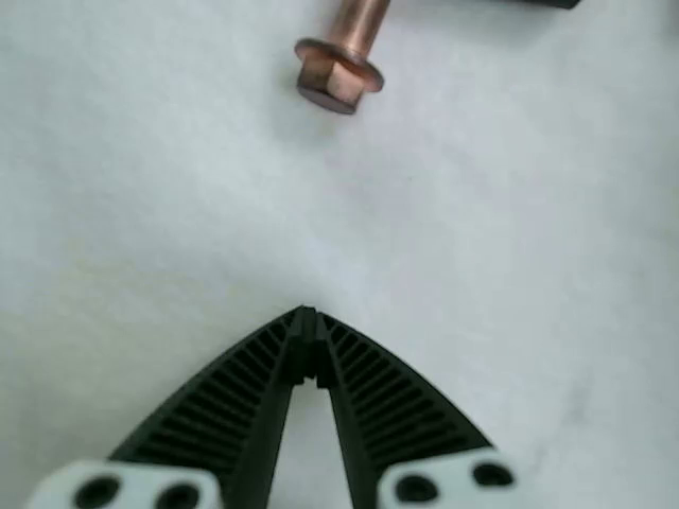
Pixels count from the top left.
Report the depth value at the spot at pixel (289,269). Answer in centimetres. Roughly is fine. 12 centimetres
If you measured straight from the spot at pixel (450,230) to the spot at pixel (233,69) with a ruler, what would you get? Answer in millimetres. 66 millimetres
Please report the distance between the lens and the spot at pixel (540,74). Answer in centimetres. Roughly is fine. 11 centimetres
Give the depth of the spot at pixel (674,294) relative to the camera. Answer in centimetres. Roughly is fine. 12 centimetres
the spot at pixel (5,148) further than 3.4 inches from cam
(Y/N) Y
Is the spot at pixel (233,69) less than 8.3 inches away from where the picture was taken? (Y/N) Y
